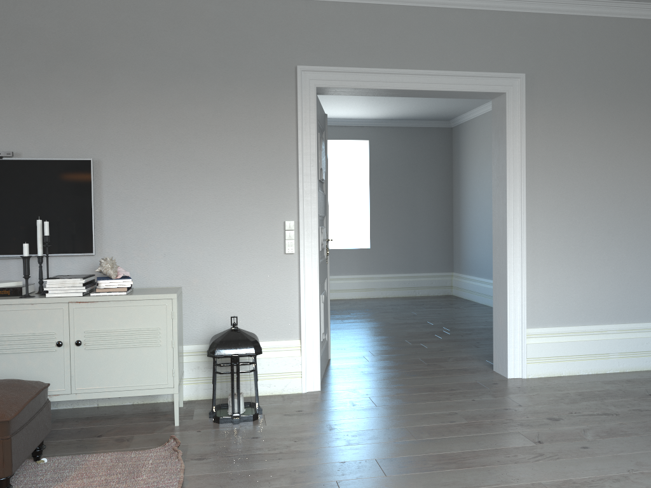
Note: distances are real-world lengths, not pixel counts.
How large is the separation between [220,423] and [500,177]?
8.52 feet

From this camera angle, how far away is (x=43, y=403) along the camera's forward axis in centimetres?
263

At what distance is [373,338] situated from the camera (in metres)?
5.58

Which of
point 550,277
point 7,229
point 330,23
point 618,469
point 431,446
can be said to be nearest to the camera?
point 618,469

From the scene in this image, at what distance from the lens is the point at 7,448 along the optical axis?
2233 millimetres

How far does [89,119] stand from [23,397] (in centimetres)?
186

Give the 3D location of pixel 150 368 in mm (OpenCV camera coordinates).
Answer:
(-986, 724, 3173)

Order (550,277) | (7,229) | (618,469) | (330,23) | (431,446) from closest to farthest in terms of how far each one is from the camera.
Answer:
1. (618,469)
2. (431,446)
3. (7,229)
4. (330,23)
5. (550,277)

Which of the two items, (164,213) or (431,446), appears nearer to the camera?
(431,446)

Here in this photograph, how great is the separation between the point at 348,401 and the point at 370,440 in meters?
0.66

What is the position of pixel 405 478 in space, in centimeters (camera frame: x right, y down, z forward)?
(36, 106, 251)

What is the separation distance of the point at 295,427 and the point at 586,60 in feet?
10.9

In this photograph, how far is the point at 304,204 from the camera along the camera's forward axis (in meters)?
3.80

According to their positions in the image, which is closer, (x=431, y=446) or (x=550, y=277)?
(x=431, y=446)

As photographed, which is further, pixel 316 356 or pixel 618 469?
pixel 316 356

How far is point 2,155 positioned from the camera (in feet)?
11.3

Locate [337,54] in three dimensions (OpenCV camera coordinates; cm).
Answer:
(8, -126, 384)

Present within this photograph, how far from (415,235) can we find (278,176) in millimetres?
5349

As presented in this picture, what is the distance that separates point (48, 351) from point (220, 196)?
54.1 inches

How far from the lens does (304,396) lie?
12.2 ft

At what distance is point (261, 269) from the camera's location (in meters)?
3.79

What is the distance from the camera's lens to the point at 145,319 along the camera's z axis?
3163mm

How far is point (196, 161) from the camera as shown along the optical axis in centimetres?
370
